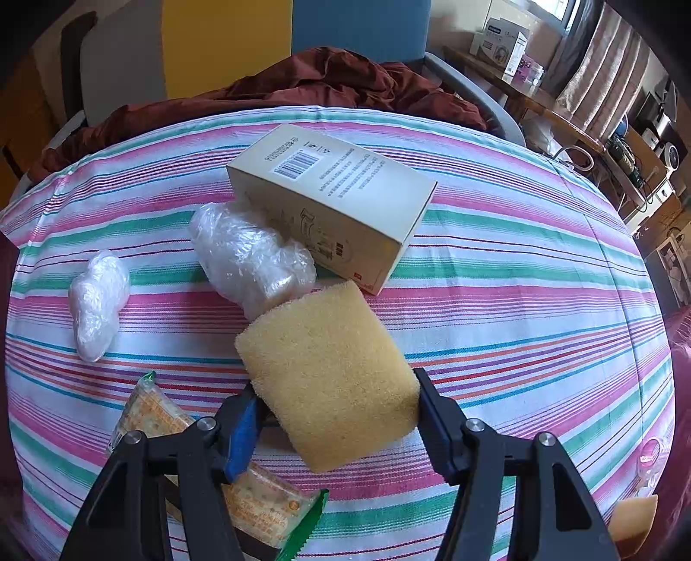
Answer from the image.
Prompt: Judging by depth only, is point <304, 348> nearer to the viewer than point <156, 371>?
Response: Yes

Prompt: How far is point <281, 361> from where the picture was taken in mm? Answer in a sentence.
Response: The distance between the lens and point <281, 361> is 91 mm.

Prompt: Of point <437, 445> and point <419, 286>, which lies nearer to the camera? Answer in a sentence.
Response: Depth-wise, of point <437, 445> and point <419, 286>, the nearer is point <437, 445>.

